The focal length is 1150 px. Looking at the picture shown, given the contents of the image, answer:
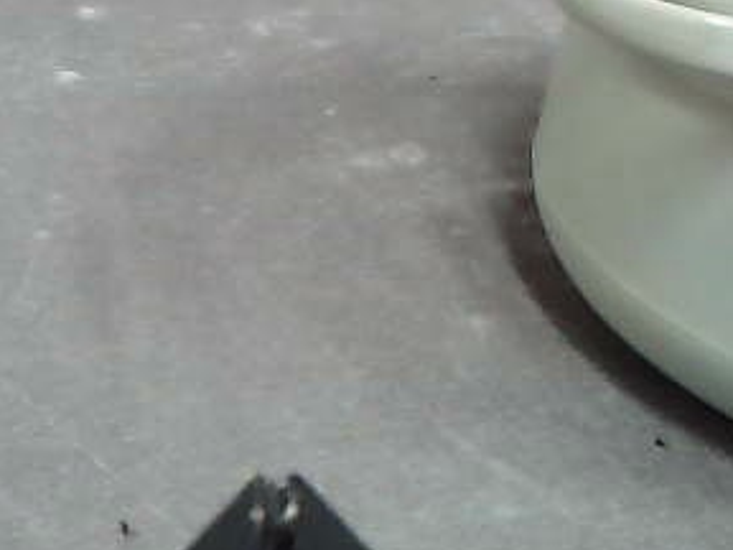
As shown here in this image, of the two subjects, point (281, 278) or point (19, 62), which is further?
point (19, 62)

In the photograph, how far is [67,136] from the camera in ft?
1.427

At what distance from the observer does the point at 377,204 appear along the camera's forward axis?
41.3 centimetres

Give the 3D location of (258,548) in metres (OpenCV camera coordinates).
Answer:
(-0.010, 0.026, 0.109)

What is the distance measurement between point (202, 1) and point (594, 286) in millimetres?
301

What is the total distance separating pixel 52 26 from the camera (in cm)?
51.9

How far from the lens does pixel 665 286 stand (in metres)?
0.304

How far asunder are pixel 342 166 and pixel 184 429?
157 millimetres

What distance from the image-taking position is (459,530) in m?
0.286

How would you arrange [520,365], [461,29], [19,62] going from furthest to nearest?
[461,29] > [19,62] > [520,365]

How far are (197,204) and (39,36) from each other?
0.160 metres

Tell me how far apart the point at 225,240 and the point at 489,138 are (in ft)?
0.437

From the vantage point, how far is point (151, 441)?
0.300 meters

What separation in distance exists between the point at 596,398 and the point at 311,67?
232 millimetres

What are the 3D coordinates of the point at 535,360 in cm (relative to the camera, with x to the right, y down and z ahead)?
(5.0, 2.5, 34.7)

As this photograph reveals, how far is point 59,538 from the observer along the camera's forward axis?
0.883 feet

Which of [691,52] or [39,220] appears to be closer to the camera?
[691,52]

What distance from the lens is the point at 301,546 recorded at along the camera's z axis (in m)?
0.110

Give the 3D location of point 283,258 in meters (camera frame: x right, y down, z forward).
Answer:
(-0.027, -0.005, 0.379)

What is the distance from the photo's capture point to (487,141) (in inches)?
18.24

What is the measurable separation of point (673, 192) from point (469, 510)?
0.094 m

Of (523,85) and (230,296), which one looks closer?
(230,296)

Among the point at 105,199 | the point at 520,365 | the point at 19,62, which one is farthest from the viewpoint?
the point at 19,62
